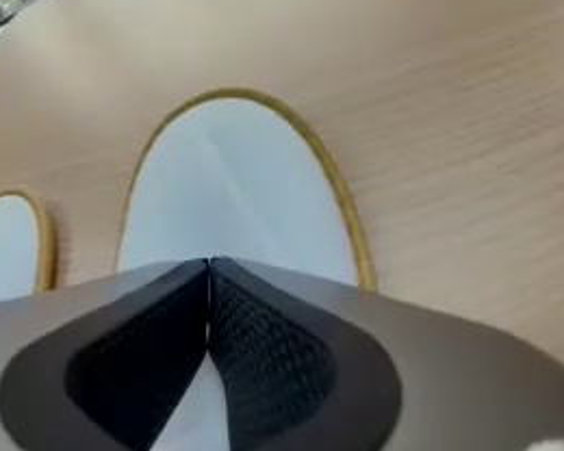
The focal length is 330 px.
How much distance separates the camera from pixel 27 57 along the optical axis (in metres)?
0.295

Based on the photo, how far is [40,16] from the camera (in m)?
0.375

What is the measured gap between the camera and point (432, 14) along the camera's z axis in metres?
0.144

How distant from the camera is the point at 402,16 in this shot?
5.91 inches

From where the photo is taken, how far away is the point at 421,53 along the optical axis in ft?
0.456

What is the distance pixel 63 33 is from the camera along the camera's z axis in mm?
290

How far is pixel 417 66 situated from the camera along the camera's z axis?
137 millimetres

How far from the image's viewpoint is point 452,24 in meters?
0.138
